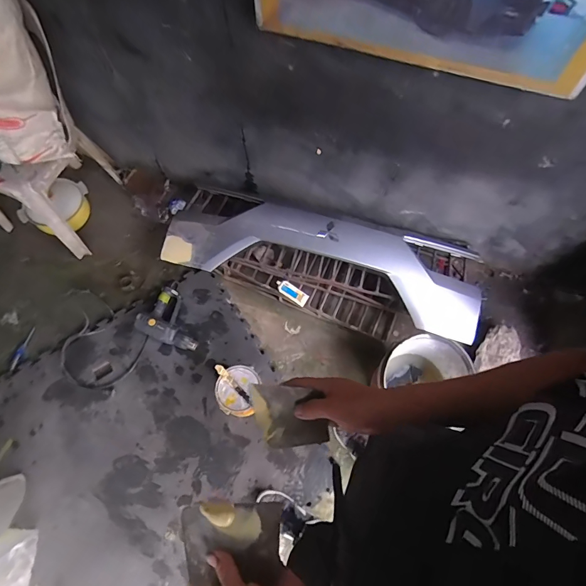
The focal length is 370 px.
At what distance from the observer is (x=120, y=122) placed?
1558 mm

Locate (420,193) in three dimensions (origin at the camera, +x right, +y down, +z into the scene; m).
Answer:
(0.477, -0.372, 1.381)

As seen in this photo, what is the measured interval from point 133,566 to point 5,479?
0.530 metres

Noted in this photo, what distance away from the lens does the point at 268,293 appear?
5.177 feet

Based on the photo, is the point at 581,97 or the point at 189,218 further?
the point at 189,218

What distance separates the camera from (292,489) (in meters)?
1.290

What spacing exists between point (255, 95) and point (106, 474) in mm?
1385

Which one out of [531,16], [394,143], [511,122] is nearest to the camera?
[531,16]

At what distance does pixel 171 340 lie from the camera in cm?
144.1

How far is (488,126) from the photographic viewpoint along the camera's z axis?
103.5cm

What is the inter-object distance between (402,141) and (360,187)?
0.284 m

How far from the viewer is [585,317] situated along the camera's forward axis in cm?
152.6

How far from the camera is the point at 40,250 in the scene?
1594 mm

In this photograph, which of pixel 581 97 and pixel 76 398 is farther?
pixel 76 398

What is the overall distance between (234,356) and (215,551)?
3.563 ft

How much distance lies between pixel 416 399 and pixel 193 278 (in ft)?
4.230

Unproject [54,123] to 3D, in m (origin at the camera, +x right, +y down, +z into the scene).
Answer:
(-0.841, -0.596, 1.302)

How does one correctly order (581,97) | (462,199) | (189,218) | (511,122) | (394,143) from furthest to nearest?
(189,218), (462,199), (394,143), (511,122), (581,97)

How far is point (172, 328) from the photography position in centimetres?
143.8

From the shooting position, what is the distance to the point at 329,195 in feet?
5.030

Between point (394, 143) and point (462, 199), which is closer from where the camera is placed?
point (394, 143)

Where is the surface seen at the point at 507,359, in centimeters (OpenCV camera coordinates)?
(84.0, 25.9, 144.8)

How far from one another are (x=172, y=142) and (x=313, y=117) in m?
0.687
